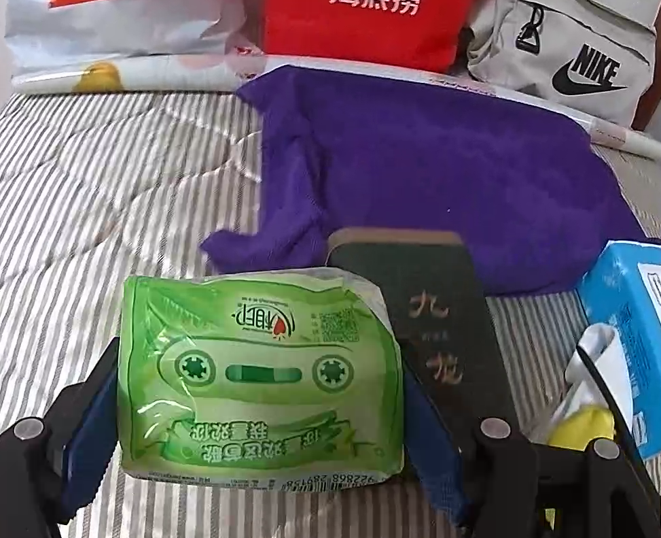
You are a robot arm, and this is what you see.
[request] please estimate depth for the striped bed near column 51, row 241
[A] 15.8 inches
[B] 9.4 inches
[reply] [B]
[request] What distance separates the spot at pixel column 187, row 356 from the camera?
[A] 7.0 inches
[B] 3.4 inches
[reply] [B]
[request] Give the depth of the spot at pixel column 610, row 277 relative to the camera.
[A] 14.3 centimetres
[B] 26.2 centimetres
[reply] [B]
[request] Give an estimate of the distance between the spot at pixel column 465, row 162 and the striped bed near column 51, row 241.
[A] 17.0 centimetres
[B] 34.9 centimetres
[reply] [B]
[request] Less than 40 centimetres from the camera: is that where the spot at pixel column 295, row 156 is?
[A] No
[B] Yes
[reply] [B]
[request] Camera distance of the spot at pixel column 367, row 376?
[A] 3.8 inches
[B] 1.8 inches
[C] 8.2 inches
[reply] [A]
